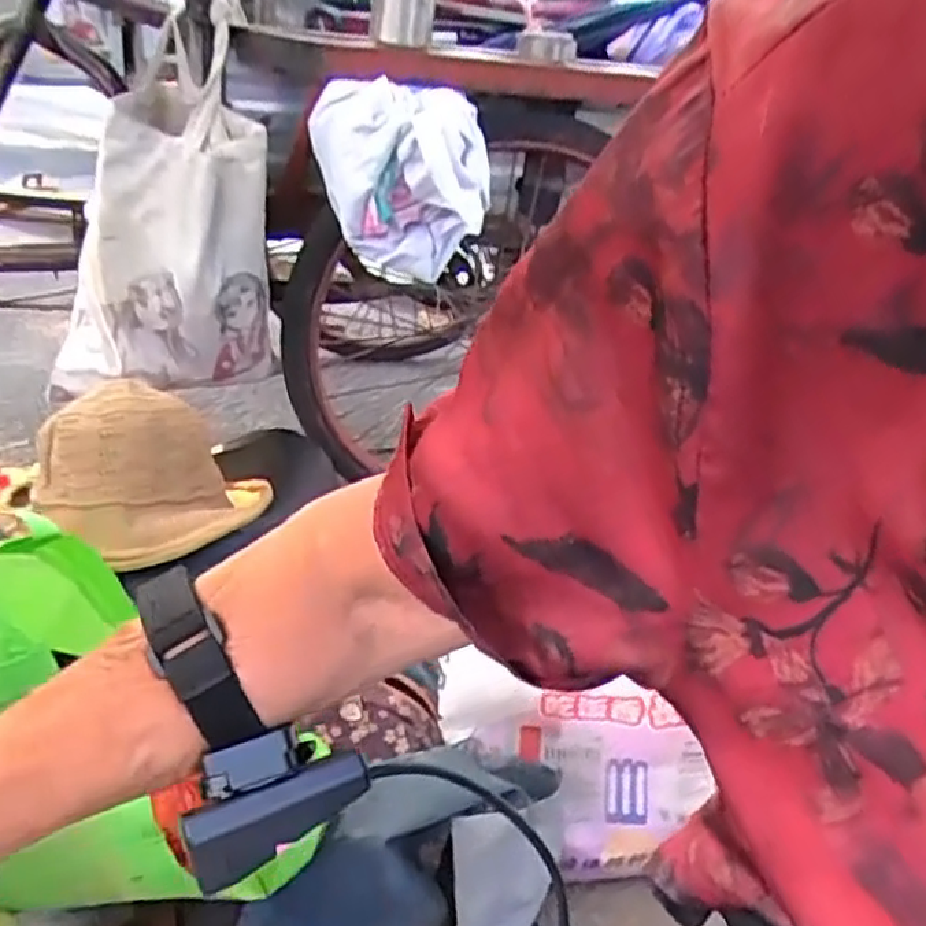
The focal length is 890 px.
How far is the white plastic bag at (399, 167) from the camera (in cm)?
104.4
